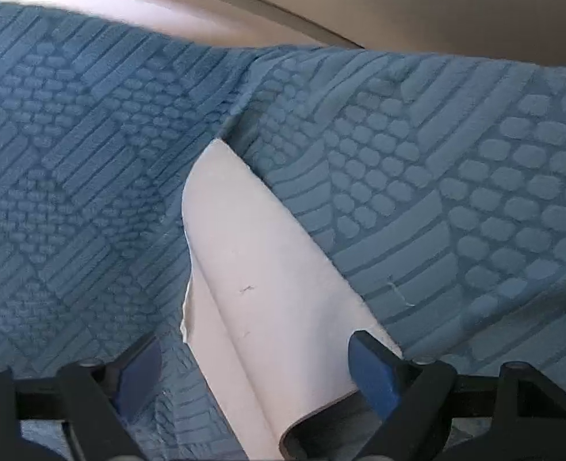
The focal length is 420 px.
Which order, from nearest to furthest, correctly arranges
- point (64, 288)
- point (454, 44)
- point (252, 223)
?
point (252, 223) → point (64, 288) → point (454, 44)

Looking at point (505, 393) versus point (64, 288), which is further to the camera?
point (64, 288)

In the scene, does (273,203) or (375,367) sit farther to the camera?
(273,203)

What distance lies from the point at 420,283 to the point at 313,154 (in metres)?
0.103

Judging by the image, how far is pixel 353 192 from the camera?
0.209 meters

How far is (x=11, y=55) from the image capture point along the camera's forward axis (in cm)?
23.4

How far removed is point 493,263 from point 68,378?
0.142m

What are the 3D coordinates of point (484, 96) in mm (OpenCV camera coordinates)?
(83, -54, 152)

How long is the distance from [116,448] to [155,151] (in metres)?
0.288

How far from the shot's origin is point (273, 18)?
1.437 ft

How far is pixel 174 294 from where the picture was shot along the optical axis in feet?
1.176

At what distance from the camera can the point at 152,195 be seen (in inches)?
13.07

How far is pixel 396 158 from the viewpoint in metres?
0.189

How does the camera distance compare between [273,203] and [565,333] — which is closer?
[565,333]

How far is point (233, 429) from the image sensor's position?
25.5 centimetres

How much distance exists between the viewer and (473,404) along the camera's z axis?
83 millimetres

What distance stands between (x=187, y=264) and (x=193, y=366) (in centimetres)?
8.6

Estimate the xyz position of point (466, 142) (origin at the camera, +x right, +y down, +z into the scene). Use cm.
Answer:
(7.5, -3.6, 15.8)

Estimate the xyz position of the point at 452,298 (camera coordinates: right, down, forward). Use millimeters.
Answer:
(67, 26, 156)

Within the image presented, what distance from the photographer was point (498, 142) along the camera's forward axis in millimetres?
146

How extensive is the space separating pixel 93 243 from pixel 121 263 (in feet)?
0.101

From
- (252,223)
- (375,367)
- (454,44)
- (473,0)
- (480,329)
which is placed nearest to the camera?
(375,367)

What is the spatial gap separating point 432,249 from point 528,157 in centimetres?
5.6
